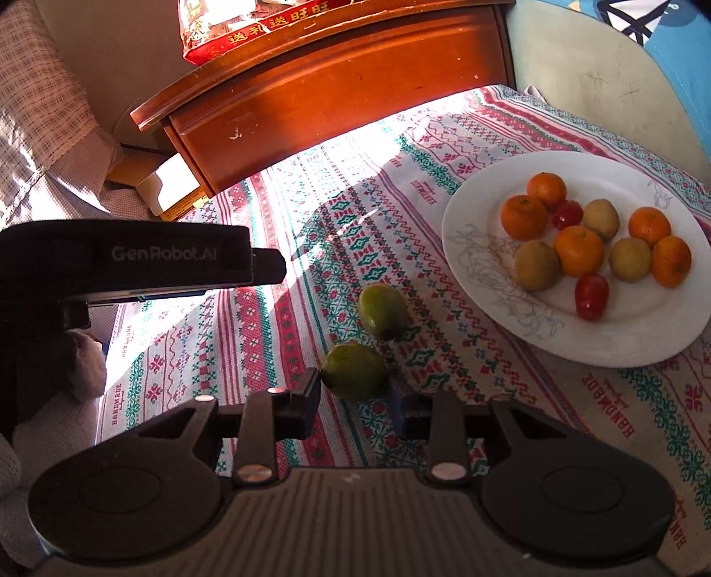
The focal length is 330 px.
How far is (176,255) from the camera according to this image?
0.080 metres

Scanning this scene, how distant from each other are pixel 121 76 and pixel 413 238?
30.32 inches

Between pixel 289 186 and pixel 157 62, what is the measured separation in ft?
1.859

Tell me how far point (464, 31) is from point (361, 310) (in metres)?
0.380

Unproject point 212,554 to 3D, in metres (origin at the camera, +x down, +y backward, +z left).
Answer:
(0.038, -0.035, 0.020)

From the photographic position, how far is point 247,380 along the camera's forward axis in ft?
0.653

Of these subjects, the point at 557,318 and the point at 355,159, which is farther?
the point at 355,159

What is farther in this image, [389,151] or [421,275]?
[389,151]

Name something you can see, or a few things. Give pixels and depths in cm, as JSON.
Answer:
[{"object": "white plate", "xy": [622, 328], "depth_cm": 12.8}]

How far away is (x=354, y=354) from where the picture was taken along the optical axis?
0.446 feet

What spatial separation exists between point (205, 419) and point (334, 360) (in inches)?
2.73

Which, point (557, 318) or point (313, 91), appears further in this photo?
point (313, 91)

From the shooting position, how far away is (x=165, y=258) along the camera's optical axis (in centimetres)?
7.7

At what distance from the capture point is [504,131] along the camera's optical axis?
292 mm

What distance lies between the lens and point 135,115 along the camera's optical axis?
272 mm

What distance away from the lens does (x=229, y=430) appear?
86 millimetres

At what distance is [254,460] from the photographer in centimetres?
6.1

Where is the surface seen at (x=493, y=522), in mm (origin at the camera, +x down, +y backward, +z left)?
(37, -41, -23)
